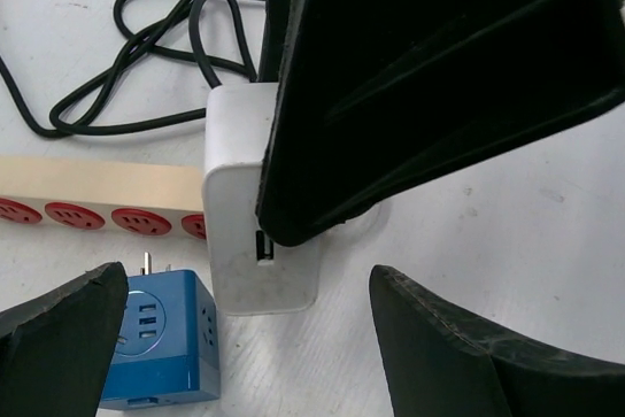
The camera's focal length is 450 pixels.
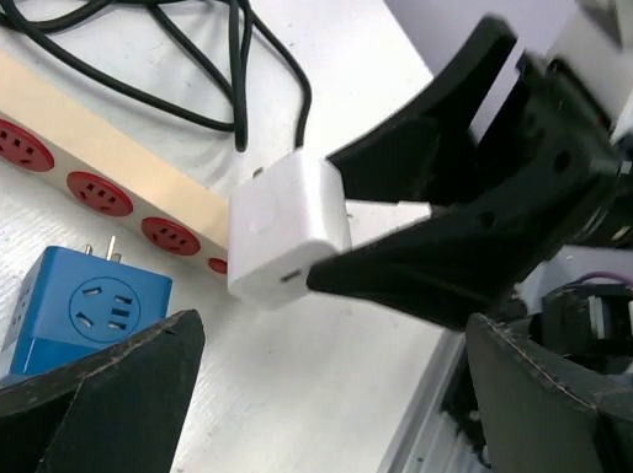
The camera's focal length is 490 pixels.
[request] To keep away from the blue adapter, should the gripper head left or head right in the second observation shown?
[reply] right
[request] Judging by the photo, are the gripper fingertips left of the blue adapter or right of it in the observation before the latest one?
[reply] right
